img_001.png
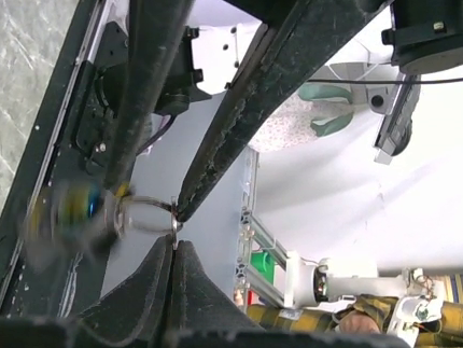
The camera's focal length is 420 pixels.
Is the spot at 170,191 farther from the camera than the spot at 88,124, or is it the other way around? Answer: The spot at 170,191
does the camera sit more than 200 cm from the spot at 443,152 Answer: No
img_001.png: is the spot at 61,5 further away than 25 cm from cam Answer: Yes
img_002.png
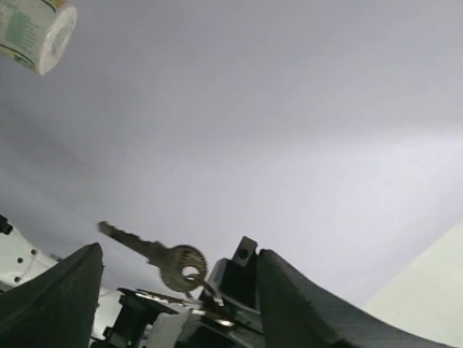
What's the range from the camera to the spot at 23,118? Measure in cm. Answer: 68.9 cm
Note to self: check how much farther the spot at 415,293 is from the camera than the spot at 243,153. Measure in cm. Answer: 17.5 cm
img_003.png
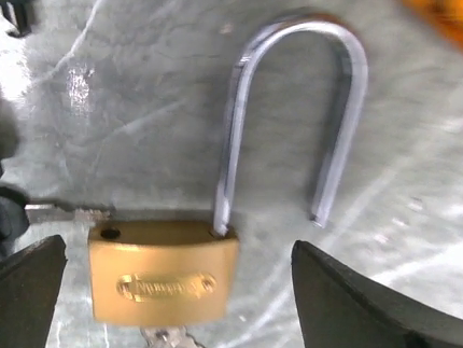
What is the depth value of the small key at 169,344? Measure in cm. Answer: 20.1 cm
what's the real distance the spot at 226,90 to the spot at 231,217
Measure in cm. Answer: 5.4 cm
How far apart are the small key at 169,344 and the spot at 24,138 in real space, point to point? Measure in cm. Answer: 12.1 cm
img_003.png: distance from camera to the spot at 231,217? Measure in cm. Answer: 17.1 cm
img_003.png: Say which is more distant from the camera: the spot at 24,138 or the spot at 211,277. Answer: The spot at 211,277
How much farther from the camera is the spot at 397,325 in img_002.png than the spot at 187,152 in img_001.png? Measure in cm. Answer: 21.1 cm
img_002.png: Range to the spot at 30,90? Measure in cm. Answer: 67.0 cm
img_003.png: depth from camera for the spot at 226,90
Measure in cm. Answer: 14.2 cm
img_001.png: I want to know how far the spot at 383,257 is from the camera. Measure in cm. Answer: 201.7 cm
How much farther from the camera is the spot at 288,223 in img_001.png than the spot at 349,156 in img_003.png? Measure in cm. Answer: 157.8 cm
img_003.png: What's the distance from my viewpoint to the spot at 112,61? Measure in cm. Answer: 13.1 cm
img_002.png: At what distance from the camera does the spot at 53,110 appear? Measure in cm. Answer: 68.6 cm
